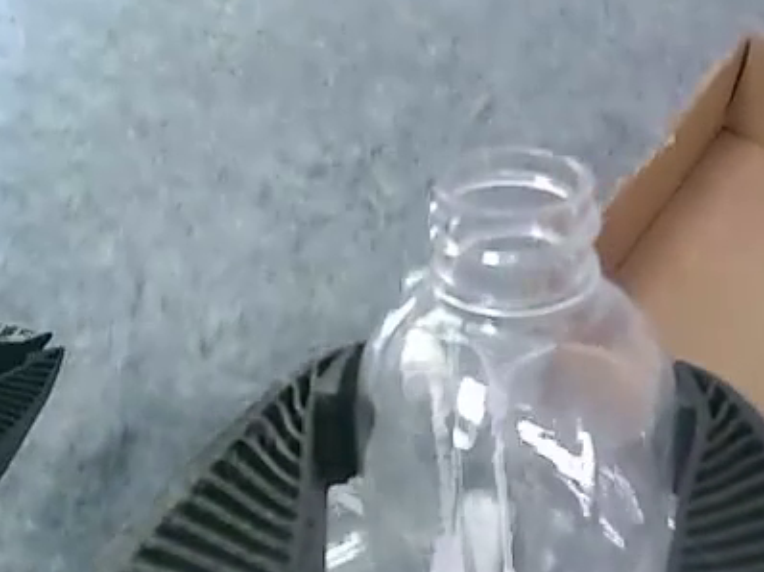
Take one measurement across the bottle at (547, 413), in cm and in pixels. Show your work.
Actual size: about 4.2 cm
Edge pixels: (363, 413), (672, 413)
Size in pixels = 672 - 363 = 309 px
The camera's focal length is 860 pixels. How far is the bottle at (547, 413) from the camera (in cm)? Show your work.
Distance = focal length * actual size / size in pixels = 860 * 4.2 / 309 = 11.7 cm
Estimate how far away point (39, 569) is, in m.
0.271
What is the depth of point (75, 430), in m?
0.298
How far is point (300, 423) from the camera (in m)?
0.110
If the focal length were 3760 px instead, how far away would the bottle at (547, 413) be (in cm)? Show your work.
Distance = focal length * actual size / size in pixels = 3760 * 4.2 / 309 = 51.1 cm
